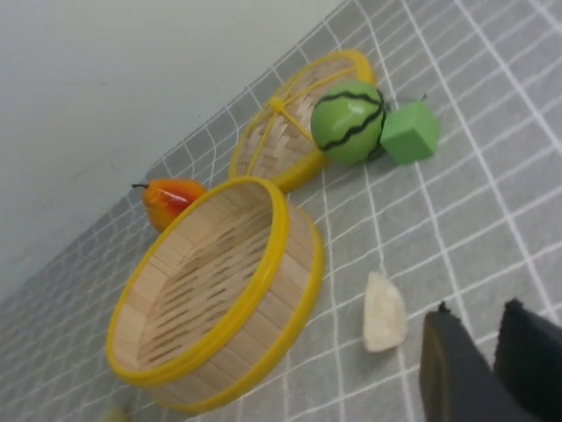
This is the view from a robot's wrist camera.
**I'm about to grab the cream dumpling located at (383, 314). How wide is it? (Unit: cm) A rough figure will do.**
3

